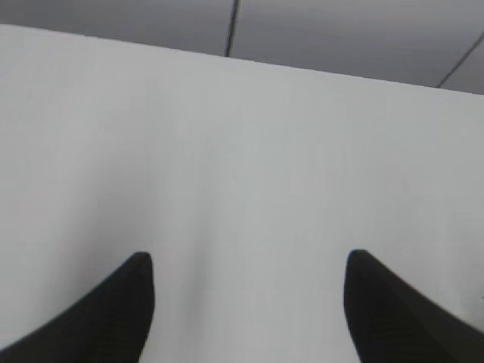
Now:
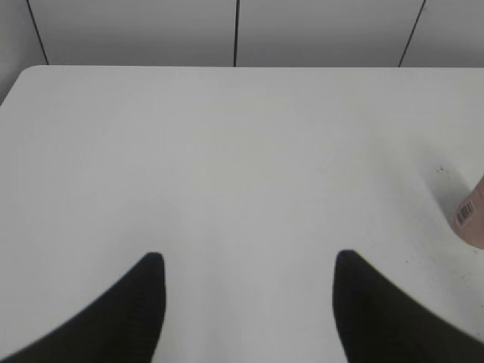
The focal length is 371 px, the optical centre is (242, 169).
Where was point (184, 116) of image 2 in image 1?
[145, 148]
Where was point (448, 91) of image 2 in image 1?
out of view
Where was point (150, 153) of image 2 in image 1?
[82, 217]
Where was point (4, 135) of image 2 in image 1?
out of view
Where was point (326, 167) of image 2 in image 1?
[330, 273]
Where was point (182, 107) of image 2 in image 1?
[144, 130]
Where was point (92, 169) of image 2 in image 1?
out of view
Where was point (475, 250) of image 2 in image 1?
out of view
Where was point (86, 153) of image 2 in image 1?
out of view
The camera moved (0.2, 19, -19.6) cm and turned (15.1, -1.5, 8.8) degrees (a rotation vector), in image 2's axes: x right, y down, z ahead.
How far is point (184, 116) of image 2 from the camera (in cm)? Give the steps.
In image 1: (145, 148)
Lens distortion: small
Corrected for the turn = (145, 148) rotated by (-15.1, 1.5, -8.8) degrees = (159, 261)
Parallax in y = 261 - 116 = 145 px
Pixels from centre = 261 - 169 = 92 px
Depth = (focal length · move down - pixels from centre · move ahead) / parallax = (371 · 19 - 92 · (-19.6)) / 145 = (7049 - (-1803.2)) / 145 = 8852.2 / 145 = 61.0 cm
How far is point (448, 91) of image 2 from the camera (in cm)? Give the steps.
In image 1: out of view, so can't triangulate
Depth by eye ≈ 70.2 cm
